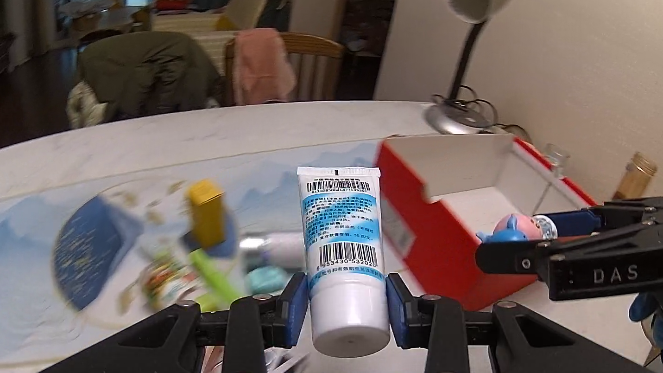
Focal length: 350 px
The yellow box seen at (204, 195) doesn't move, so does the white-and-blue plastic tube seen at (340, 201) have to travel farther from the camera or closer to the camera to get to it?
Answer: farther
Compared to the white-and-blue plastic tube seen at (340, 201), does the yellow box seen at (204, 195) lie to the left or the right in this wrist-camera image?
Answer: left
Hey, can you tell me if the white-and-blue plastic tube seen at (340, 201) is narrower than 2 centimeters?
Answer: no
